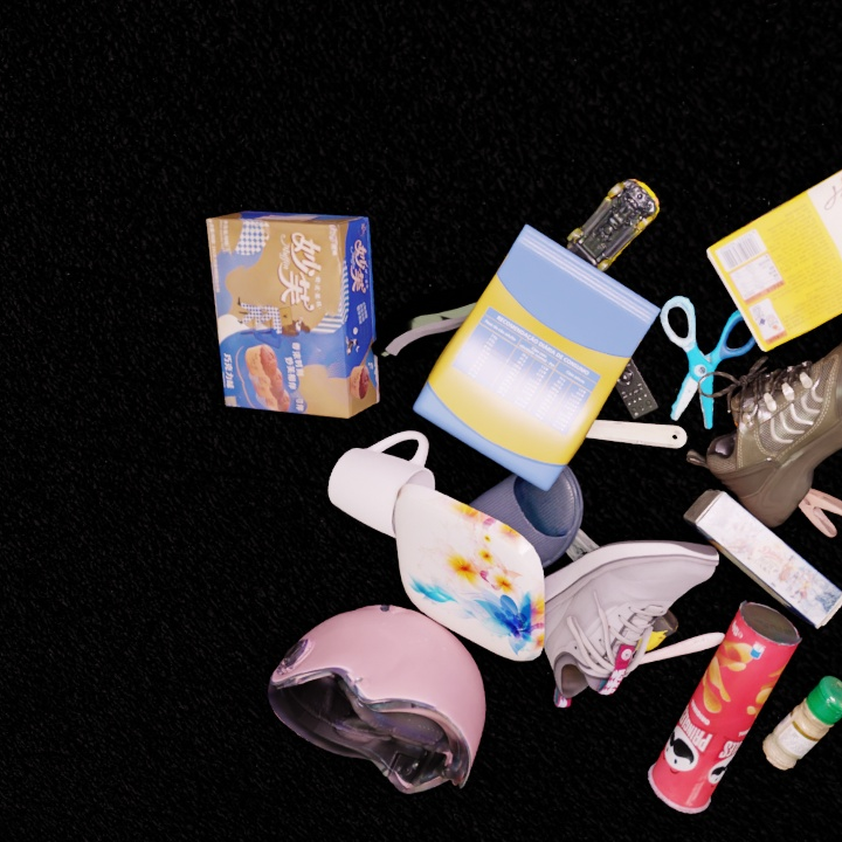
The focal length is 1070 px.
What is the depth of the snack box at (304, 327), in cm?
113.7
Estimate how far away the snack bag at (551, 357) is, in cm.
103.0
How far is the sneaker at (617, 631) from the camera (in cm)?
105.3
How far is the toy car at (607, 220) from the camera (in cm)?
102.2
